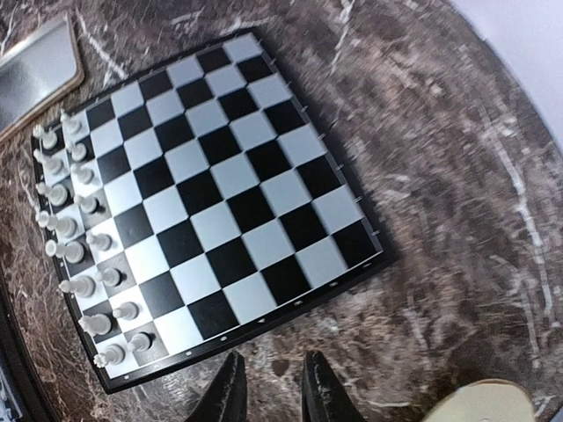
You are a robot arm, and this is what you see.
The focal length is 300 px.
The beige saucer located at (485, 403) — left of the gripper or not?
no
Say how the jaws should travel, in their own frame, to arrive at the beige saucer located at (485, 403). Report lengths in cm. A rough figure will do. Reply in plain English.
It's 21 centimeters to the right, 17 centimeters down and 4 centimeters forward.
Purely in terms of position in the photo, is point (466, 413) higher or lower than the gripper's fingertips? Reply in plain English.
Point (466, 413) is lower in the photo.
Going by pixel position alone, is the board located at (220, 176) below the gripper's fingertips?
No.
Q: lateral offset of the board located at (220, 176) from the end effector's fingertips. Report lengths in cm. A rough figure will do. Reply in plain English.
Just about 4 centimeters to the left.
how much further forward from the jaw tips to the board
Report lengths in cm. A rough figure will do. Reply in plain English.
Around 17 centimeters to go.
